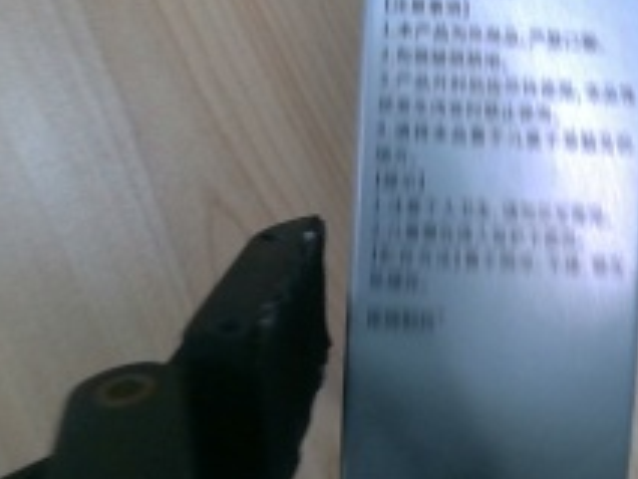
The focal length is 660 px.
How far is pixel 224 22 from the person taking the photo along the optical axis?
166 millimetres

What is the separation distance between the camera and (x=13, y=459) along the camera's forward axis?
0.184 meters

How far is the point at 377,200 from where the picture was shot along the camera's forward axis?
9.8 centimetres

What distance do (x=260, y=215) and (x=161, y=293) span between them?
3.2cm

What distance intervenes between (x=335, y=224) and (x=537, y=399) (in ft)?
0.264

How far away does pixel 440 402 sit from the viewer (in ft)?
0.320

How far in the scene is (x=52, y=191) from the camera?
0.176 metres

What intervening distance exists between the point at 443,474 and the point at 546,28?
2.55 inches

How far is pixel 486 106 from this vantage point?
94 mm

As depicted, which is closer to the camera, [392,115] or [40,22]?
[392,115]

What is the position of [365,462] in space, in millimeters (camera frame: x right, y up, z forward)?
(6, -27, 81)

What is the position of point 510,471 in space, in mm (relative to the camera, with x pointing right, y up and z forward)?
(29, -35, 96)

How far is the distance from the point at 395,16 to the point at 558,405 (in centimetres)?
6.3

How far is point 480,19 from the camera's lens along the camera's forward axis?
94mm

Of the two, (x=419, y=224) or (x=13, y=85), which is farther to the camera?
(x=13, y=85)

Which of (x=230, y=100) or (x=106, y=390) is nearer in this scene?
(x=106, y=390)

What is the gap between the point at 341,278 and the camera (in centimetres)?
16.6

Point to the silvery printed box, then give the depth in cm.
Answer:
(498, 239), 9.5 cm
